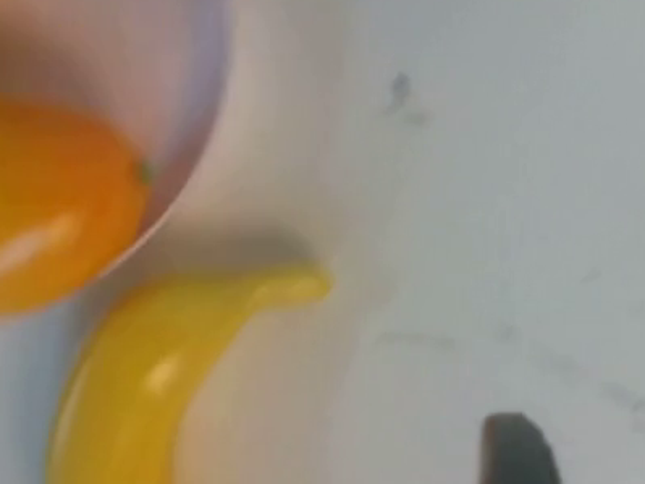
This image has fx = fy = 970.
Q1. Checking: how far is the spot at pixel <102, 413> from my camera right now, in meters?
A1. About 0.278 m.

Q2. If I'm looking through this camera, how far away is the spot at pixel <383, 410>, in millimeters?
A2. About 283 mm.

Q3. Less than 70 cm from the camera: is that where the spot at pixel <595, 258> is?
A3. Yes.

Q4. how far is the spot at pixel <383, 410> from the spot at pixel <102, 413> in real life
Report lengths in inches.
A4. About 3.2 in.

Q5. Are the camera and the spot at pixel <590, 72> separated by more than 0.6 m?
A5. No.

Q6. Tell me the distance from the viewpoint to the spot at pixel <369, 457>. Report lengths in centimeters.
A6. About 28.4 cm.

